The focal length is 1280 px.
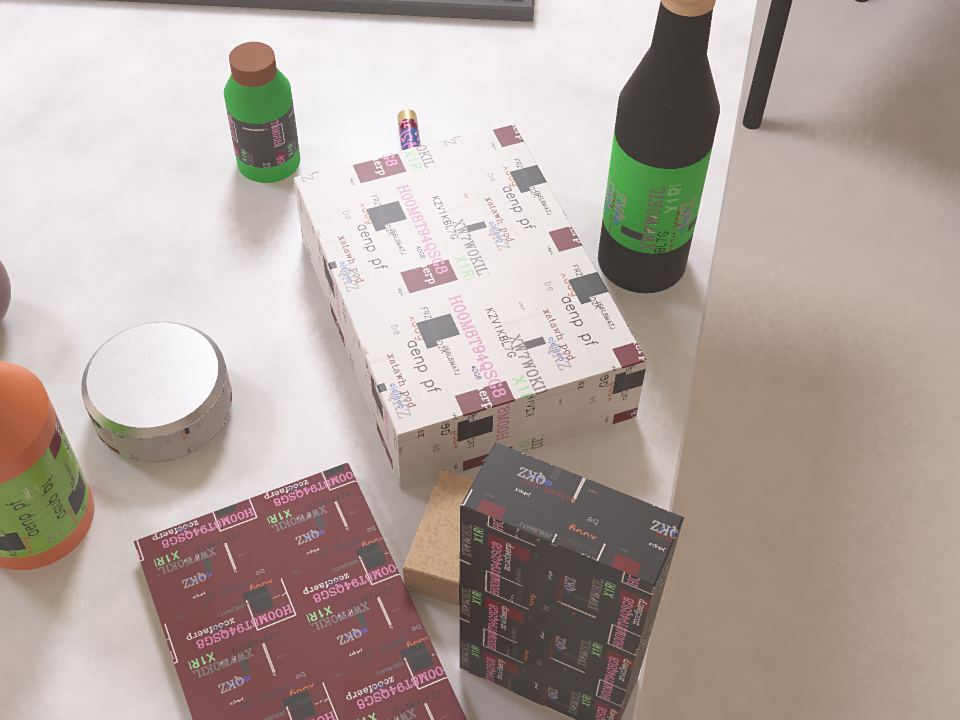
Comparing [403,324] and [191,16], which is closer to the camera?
[403,324]

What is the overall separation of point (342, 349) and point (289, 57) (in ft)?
0.939

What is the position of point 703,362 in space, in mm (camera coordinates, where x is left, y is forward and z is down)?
(-294, 1685, 3)

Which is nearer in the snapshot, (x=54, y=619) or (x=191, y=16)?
(x=54, y=619)

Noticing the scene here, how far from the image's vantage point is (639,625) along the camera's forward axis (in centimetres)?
55.9

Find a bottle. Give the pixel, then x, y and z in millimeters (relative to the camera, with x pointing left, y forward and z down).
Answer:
[261,115], at (145, 852, -163)

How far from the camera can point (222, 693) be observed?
0.666 metres

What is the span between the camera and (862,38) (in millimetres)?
2081

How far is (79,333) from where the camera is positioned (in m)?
0.820

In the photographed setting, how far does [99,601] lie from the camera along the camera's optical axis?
70.9cm

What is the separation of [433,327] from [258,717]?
240mm

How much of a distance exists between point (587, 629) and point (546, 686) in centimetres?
8.4

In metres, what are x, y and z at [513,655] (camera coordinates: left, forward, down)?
(-0.017, 0.643, 0.149)

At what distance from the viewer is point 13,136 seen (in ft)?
3.038

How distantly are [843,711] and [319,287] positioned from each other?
2.847 feet

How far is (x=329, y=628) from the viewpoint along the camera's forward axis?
68.8 cm

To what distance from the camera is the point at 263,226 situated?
877 millimetres

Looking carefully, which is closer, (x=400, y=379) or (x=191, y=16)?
(x=400, y=379)
